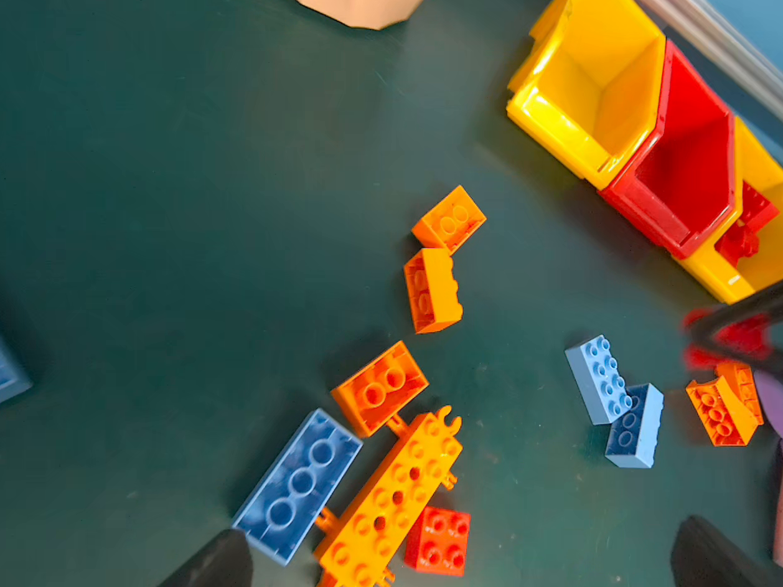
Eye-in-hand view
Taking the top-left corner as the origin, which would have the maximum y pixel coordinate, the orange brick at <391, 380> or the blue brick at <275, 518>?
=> The blue brick.
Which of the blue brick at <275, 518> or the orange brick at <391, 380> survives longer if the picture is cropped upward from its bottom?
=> The orange brick.
